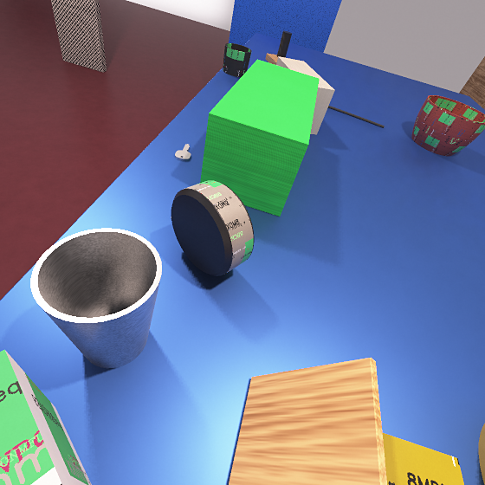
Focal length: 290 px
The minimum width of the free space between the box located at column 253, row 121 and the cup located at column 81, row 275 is 0.176 meters.
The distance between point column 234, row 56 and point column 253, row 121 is 0.493 meters.
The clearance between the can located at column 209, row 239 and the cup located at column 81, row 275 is 0.059 meters.
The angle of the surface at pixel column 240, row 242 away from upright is 24°.
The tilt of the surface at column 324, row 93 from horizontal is 89°.
